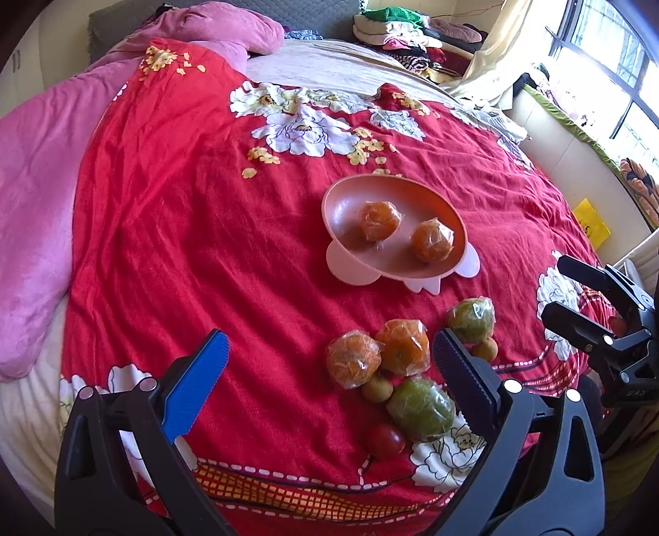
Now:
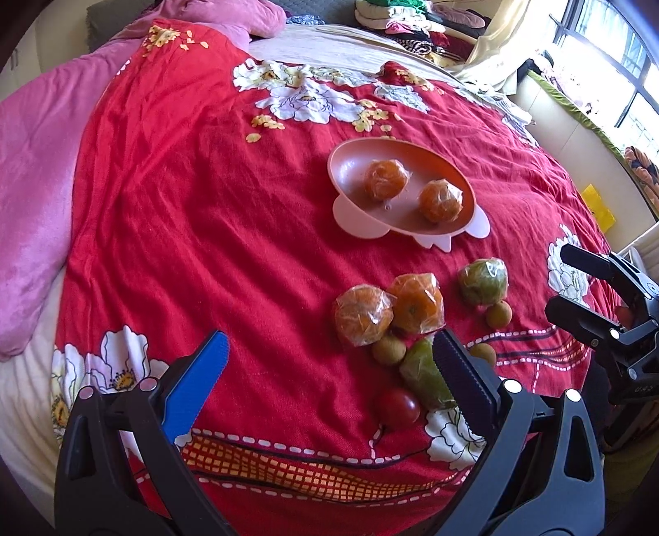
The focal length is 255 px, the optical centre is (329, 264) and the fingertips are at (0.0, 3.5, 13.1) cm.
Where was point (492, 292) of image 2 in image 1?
[478, 332]
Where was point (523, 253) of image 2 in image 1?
[512, 287]
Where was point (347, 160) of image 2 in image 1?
[341, 200]
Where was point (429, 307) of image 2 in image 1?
[415, 352]
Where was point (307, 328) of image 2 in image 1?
[301, 371]
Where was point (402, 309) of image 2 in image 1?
[390, 354]
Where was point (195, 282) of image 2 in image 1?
[195, 325]
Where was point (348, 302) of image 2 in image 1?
[339, 350]
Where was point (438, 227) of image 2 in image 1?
[429, 267]
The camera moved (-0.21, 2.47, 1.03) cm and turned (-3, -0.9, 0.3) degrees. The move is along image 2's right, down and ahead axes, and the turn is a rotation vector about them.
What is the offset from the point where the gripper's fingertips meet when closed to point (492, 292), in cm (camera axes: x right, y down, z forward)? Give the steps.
Match in image 1: (478, 332)
Lens distortion: too large to triangulate
Estimated depth ≈ 17.4 cm
Right of the camera ≈ 13.2 cm
Down from the camera ≈ 2.3 cm
From the fingertips = (right, down, depth) − fingertips = (13.2, 2.3, 17.4) − (0.0, 3.5, 13.1) = (13.2, -1.2, 4.3) cm
Between the fingers? no
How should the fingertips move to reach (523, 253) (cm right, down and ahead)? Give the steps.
Match in image 1: (512, 287)
Lens distortion: too large to triangulate
Estimated depth ≈ 21.8 cm
Right of the camera ≈ 21.2 cm
Down from the camera ≈ -1.1 cm
From the fingertips = (right, down, depth) − fingertips = (21.2, -1.1, 21.8) − (0.0, 3.5, 13.1) = (21.2, -4.6, 8.7) cm
Between the fingers? no
